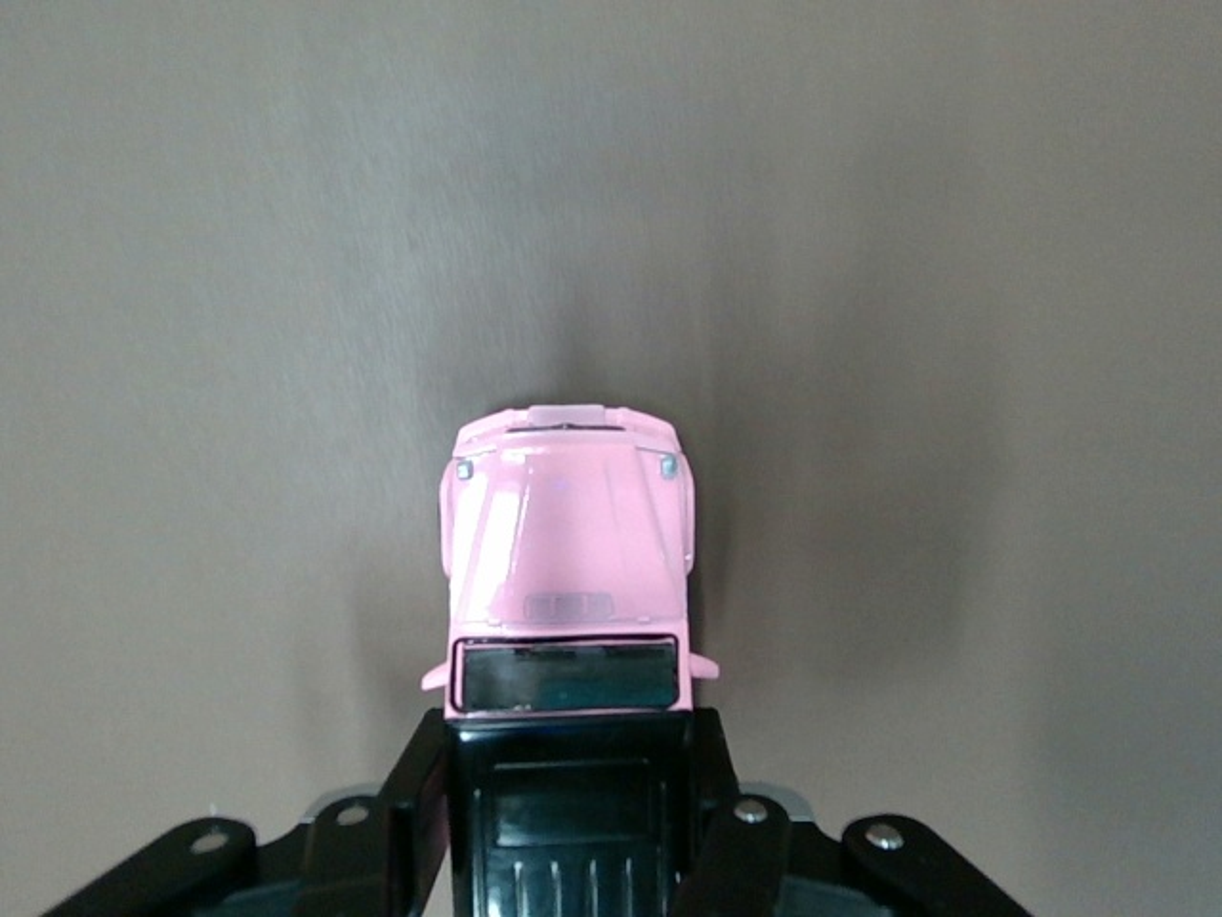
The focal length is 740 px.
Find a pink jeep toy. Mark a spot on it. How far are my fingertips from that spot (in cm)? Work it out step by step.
Where the fingertips would meet: at (570, 746), depth ≈ 16.4 cm
Pink jeep toy: at (566, 497), depth ≈ 13.3 cm
Ahead = object depth − fingertip depth = 13.3 − 16.4 = -3.1 cm
Right of the fingertips ≈ 0.1 cm
Down from the fingertips ≈ -5.7 cm
Straight-line distance = √(ahead² + right² + down²) = √((-3.1)² + 0.1² + (-5.7)²) = 6.5 cm
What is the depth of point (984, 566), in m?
0.17
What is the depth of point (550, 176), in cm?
15.6
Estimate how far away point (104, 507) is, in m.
0.16
